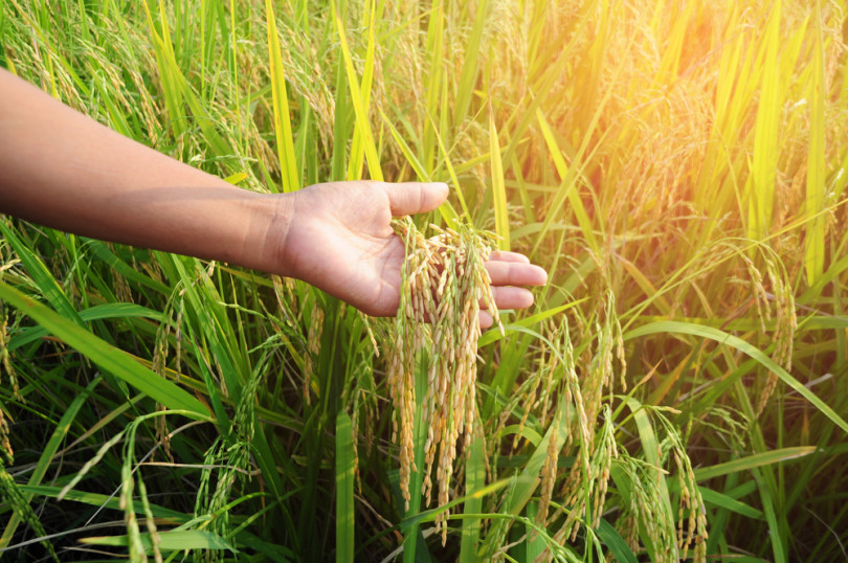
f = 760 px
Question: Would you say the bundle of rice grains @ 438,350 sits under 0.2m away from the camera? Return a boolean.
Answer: False

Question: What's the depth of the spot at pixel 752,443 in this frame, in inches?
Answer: 25.9in from the camera.

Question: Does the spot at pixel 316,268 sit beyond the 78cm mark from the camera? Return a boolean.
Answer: False

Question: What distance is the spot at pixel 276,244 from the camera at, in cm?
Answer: I'd say 60.8cm.

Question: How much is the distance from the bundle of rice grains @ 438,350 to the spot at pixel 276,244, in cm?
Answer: Roughly 19.6cm.

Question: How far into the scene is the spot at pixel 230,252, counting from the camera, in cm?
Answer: Somewhere near 58.5cm.

